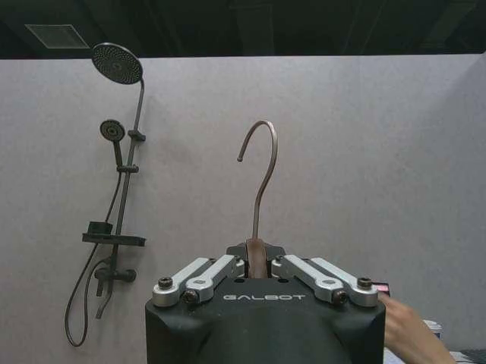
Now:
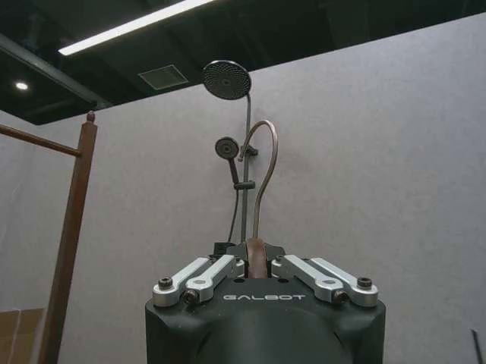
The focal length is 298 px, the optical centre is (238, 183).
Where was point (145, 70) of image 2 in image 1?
[35, 23]
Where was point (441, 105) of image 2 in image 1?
[301, 122]
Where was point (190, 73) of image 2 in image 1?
[92, 40]
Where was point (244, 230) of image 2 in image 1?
[123, 211]
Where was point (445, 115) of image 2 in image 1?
[302, 131]
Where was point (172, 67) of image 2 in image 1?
[71, 27]
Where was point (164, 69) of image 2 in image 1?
[60, 27]
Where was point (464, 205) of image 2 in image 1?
[304, 204]
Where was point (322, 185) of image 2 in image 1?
[200, 176]
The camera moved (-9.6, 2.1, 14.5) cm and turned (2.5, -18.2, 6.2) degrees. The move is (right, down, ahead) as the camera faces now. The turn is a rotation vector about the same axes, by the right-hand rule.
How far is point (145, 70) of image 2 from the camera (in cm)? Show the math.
Same point in image 1: (35, 23)
Lens distortion: small
With the camera's turn undone = (35, 23) rotated by (-2.5, 18.2, -6.2) degrees = (142, 75)
Disparity in y = 75 − 70 = 5 px, too small to triangulate
Estimated depth ≈ 428.3 cm
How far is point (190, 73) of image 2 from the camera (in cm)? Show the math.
Same point in image 1: (92, 40)
Lens distortion: small
With the camera's turn undone = (92, 40) rotated by (-2.5, 18.2, -6.2) degrees = (186, 79)
Disparity in y = 79 − 73 = 6 px, too small to triangulate
Estimated depth ≈ 431.6 cm
